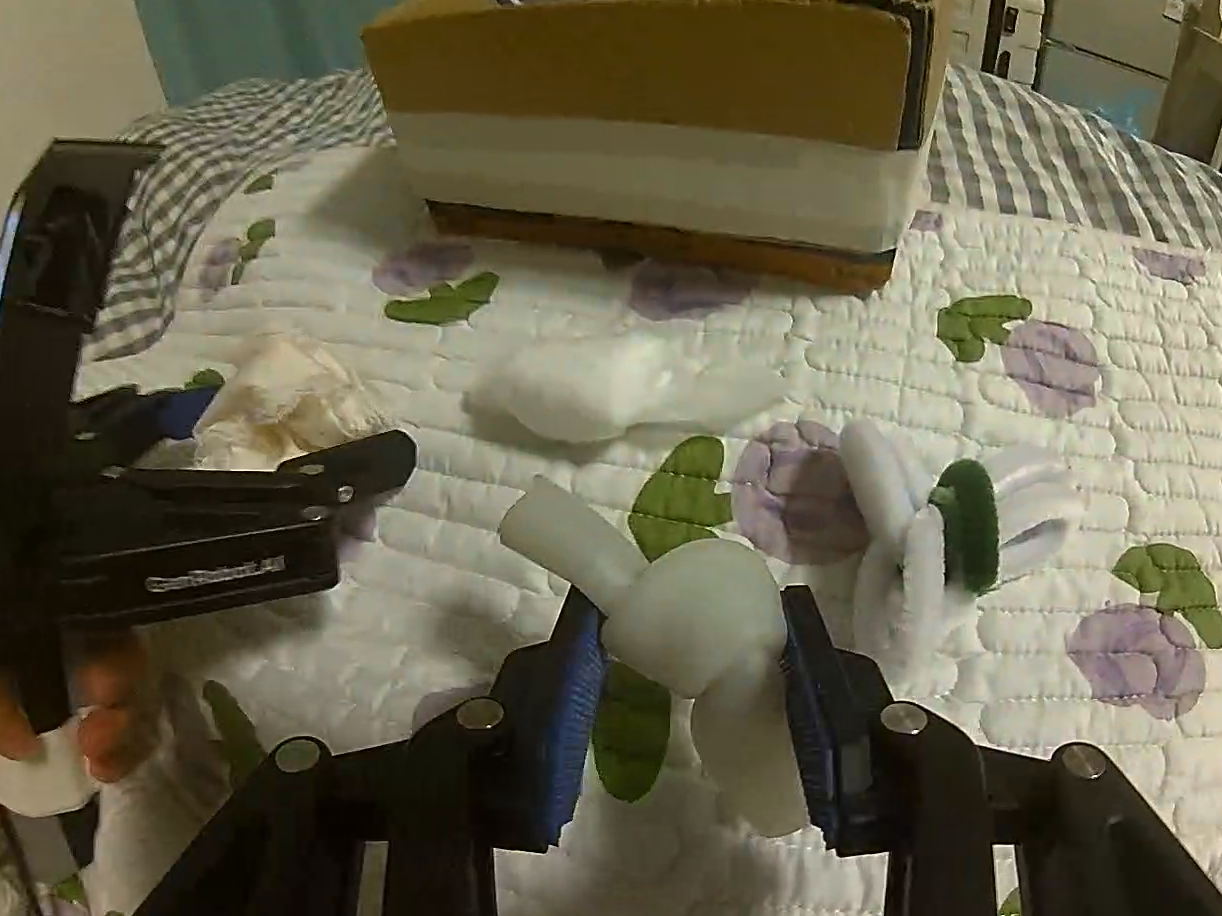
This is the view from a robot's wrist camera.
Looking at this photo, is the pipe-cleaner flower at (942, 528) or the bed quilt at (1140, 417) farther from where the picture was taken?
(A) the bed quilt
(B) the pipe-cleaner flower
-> A
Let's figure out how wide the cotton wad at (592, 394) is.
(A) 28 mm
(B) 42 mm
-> A
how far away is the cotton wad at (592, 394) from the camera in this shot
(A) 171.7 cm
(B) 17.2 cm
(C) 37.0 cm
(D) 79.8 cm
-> B
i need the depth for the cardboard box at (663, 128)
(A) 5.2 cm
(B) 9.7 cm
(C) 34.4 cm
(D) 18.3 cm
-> D
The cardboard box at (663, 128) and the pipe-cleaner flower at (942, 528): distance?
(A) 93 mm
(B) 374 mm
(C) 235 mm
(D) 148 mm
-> D
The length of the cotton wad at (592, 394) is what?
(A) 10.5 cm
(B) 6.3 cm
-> A
